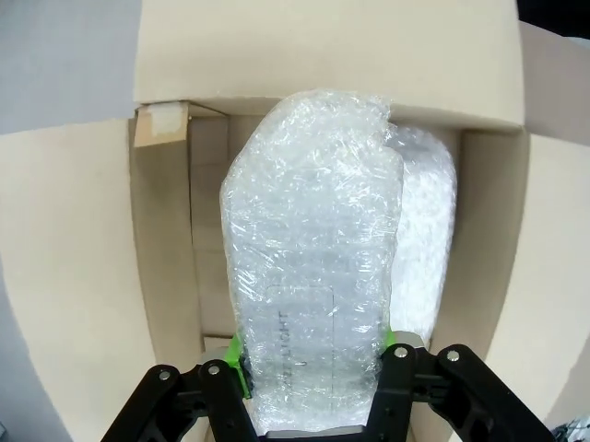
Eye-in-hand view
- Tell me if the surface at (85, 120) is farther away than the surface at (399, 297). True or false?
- True.
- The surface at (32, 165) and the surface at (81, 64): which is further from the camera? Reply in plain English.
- Between the surface at (32, 165) and the surface at (81, 64), the one lying at greater depth is the surface at (81, 64).
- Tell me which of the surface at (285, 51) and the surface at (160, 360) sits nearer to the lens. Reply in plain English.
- Of the surface at (160, 360) and the surface at (285, 51), the one nearer the lens is the surface at (285, 51).
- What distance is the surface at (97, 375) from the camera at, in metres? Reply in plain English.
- The photo places the surface at (97, 375) at a depth of 0.215 m.
